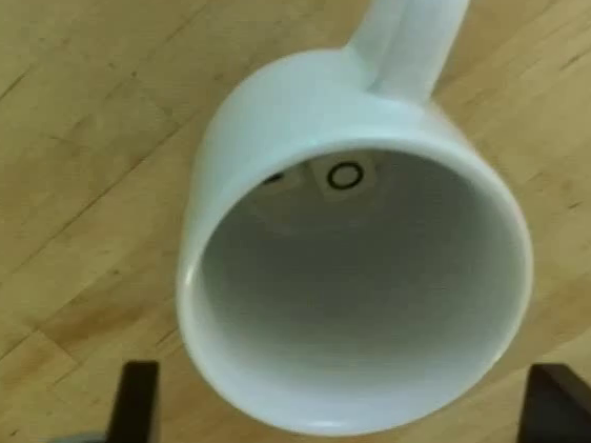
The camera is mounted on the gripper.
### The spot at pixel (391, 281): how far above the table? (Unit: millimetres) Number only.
46

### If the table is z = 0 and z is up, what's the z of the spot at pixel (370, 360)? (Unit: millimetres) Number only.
78

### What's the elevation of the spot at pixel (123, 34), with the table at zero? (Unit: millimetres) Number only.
0

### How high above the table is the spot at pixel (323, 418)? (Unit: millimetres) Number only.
98

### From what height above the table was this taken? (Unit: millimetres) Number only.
254

